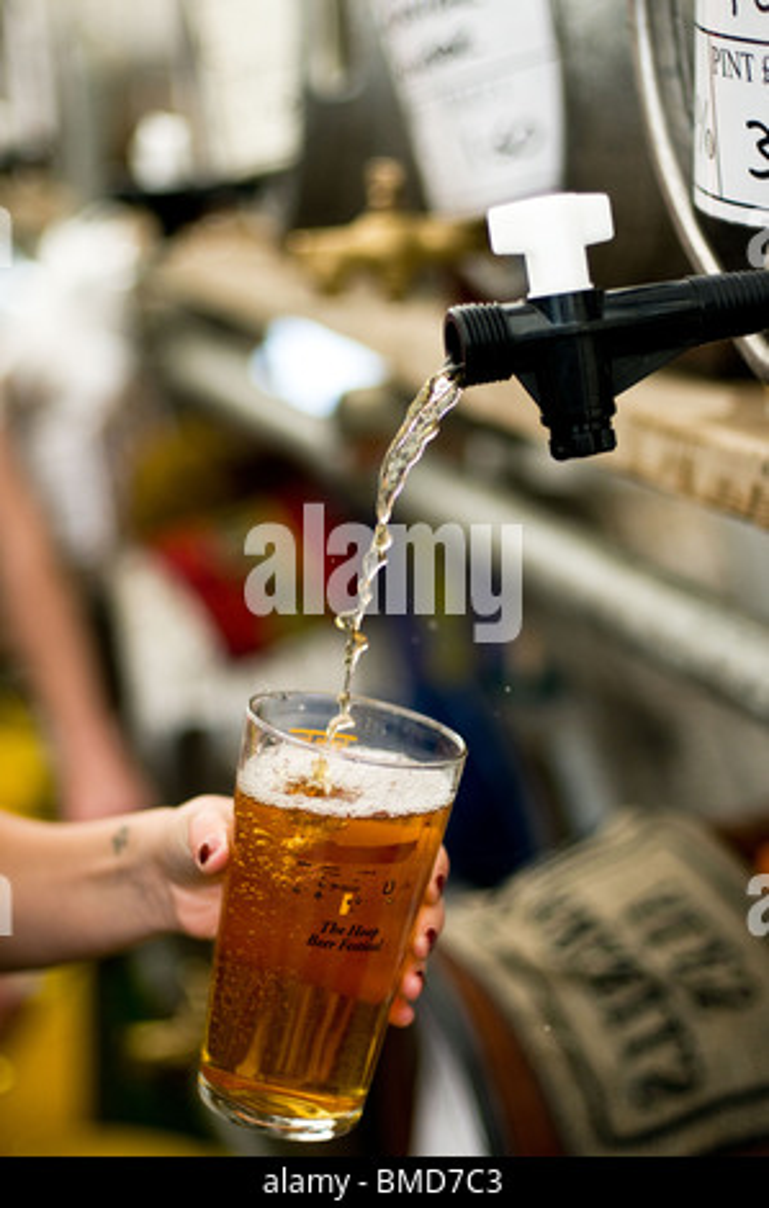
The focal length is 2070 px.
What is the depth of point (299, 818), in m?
0.726
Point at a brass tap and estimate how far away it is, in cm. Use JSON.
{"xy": [384, 240], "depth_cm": 110.9}
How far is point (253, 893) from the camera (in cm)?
74.6
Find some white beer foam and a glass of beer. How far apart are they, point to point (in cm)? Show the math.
White beer foam: at (345, 782), depth ≈ 72.4 cm
Glass of beer: at (322, 908), depth ≈ 72.8 cm
Difference across the image ≈ 4.5 cm
Depth difference = 72.8 - 72.4 = 0.4 cm
Straight-line distance = √(difference across the image² + depth difference²) = √(4.5² + 0.4²) = 4.5 cm
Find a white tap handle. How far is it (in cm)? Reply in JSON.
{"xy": [554, 237], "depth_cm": 68.0}
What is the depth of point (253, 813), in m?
0.745
